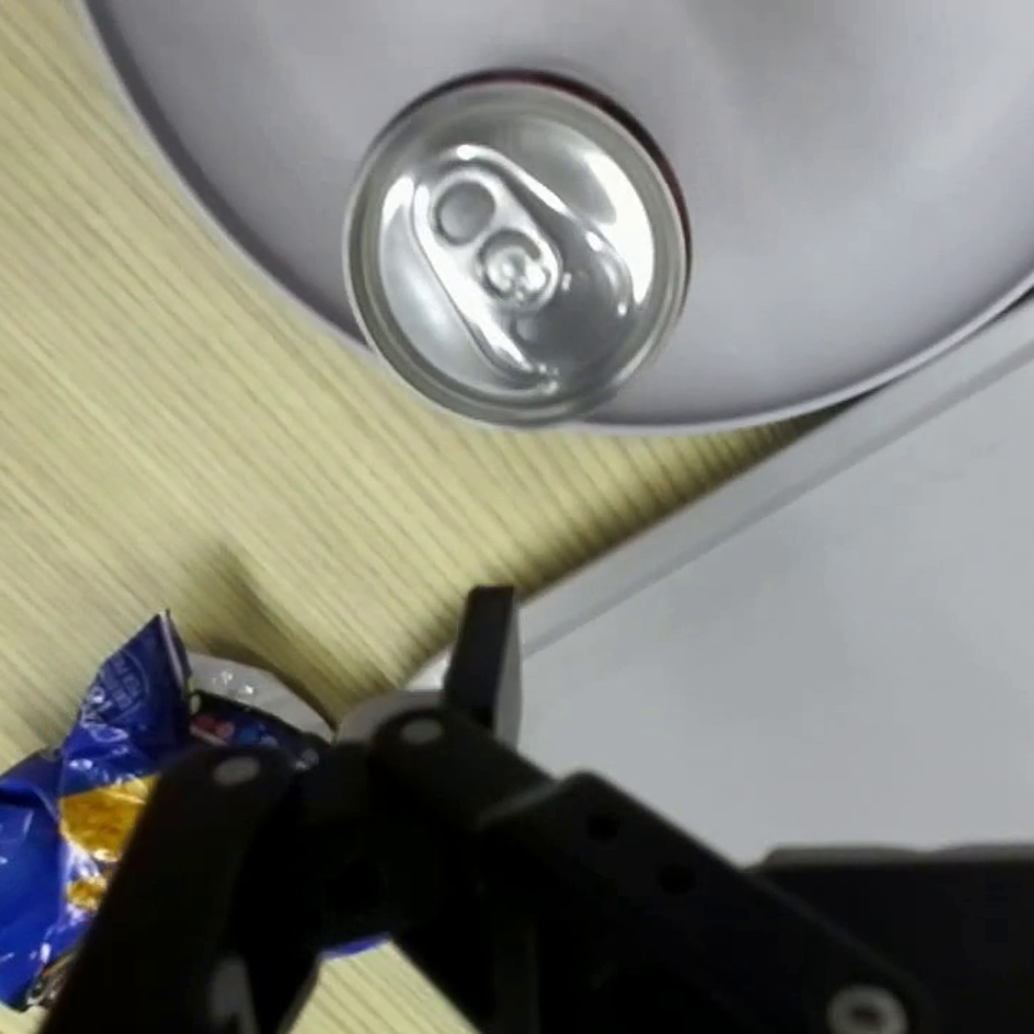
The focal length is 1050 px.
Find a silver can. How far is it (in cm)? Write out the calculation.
Position in the image: (514, 217)
Endpoints: (389, 125), (636, 372)
Apparent span = √((636 - 389)² + (372 - 125)²) = 349 px
True span ≈ 5.4 cm
Depth = focal length × true span / apparent span = 1050 × 5.4 / 349 = 16.2 cm
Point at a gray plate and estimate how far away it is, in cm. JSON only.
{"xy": [904, 138], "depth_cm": 25.6}
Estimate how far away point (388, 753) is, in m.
0.109
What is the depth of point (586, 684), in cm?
31.3
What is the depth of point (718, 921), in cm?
7.8
